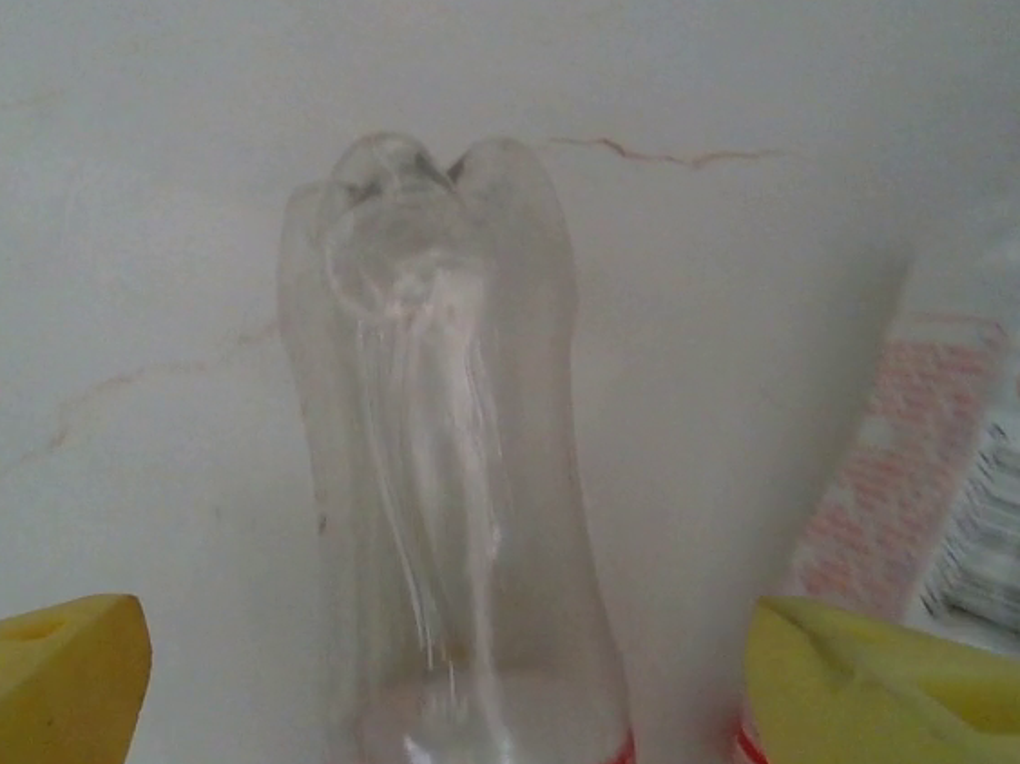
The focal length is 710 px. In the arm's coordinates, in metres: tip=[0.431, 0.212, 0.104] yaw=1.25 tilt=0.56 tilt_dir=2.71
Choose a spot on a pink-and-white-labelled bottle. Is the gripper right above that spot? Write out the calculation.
Pink-and-white-labelled bottle: pixel (930, 469)
Spot straight below the gripper: (432, 586)
Gap right in the image ≈ 0.099 m
Gap up in the image ≈ 0.020 m
Image right, in the arm's axes = (cos(yaw), sin(yaw)) = (cos(1.25), sin(1.25)) = (0.315, 0.949)
Image up, in the arm's axes = (-sin(yaw), cos(yaw)) = (-0.949, 0.315)
Move = gap right × image right + gap up × image up = 0.099 × (0.315, 0.949) + 0.020 × (-0.949, 0.315) = (0.012, 0.100) m
New position = tip + move = (0.431, 0.212) + (0.012, 0.100) = (0.443, 0.312) m
Length of the move = √(0.012² + 0.100²) = 0.101 m
Lined up (within 0.02 m)? 0.101 ≥ 0.02, so no
